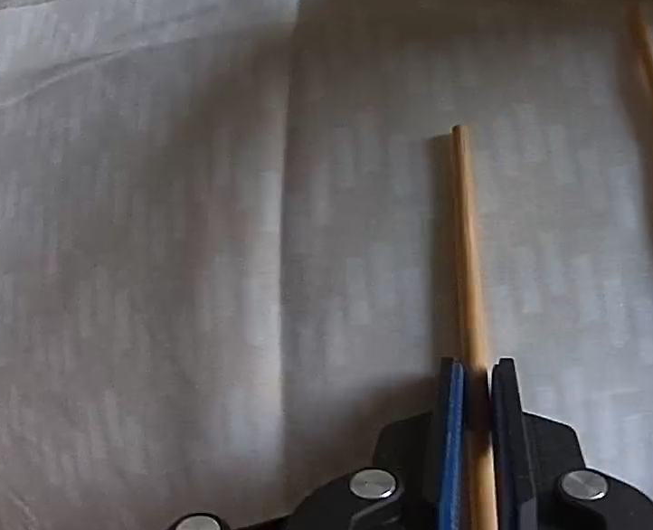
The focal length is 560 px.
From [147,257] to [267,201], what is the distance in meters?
0.04

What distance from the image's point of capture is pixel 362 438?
131 mm

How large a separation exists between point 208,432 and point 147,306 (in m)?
0.04

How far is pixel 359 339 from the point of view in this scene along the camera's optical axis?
13.5 centimetres

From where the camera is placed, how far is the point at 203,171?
15.2cm

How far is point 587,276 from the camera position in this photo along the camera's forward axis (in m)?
0.12

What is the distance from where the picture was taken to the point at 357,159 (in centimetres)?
14.3

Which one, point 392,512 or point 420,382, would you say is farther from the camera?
point 420,382

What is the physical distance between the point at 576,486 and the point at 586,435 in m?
0.06

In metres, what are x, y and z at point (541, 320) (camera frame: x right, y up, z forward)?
(0.051, -0.014, 0.126)

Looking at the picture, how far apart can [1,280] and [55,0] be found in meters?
0.10

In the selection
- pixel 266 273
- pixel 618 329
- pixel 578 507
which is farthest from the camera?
pixel 266 273

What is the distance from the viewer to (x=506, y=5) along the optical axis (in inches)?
5.55

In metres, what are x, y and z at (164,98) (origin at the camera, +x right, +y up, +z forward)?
(-0.051, 0.049, 0.160)

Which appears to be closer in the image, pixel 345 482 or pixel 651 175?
pixel 345 482

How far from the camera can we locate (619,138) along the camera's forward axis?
0.420 feet

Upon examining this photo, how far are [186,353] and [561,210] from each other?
0.10 m

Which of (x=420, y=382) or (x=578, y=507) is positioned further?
(x=420, y=382)

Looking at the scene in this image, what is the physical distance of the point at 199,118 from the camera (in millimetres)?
155

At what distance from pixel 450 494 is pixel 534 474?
0.54 inches

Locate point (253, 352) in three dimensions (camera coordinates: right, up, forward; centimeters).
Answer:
(-1.9, -2.2, 14.1)

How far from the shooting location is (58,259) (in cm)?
15.9

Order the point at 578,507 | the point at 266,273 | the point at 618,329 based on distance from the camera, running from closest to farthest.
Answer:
the point at 578,507
the point at 618,329
the point at 266,273
